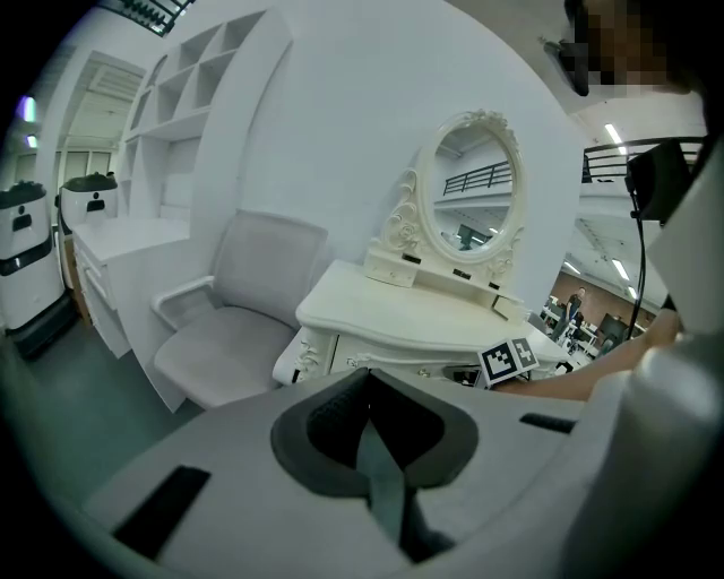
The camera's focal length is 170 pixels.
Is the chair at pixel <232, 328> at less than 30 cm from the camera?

no

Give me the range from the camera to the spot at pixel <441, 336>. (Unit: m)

around 0.346 m

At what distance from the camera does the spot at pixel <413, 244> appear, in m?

around 0.655 m

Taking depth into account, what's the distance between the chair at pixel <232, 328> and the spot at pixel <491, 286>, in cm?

around 112.8 cm

